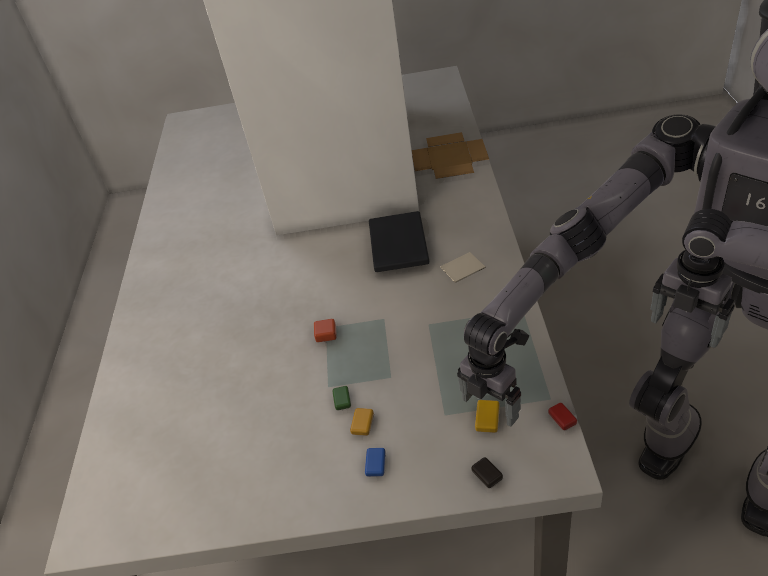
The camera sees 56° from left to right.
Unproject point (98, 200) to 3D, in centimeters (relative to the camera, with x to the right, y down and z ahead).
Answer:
(-137.6, -42.2, 347.5)

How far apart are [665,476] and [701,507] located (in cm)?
12.3

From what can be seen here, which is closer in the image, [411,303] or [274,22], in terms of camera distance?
[274,22]

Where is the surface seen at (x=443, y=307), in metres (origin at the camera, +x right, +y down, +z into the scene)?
(0.141, 0.046, 1.705)

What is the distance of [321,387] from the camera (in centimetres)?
158.1

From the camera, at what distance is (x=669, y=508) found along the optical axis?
2.048m

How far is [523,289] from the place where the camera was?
129.5cm

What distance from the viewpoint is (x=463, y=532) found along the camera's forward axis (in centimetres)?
208.0

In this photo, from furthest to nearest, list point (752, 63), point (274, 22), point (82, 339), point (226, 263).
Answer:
point (82, 339) > point (226, 263) > point (274, 22) > point (752, 63)

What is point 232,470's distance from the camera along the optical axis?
1457mm

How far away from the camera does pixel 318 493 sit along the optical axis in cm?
139.2

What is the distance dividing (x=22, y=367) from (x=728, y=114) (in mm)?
2376

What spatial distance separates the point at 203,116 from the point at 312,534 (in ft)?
5.500

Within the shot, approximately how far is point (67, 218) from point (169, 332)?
5.384ft

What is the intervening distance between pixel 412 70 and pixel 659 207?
4.097ft

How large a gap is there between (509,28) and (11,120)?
209.9 cm

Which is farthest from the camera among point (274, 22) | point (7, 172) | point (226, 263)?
point (7, 172)

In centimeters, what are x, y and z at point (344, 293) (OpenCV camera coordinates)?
(-9.8, 1.4, 178.6)

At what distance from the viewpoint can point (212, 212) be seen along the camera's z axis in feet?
6.920

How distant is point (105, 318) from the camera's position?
2.953m

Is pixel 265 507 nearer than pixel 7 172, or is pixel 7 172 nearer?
pixel 265 507

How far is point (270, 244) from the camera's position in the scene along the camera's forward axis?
196.5cm

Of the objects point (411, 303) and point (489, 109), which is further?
point (489, 109)
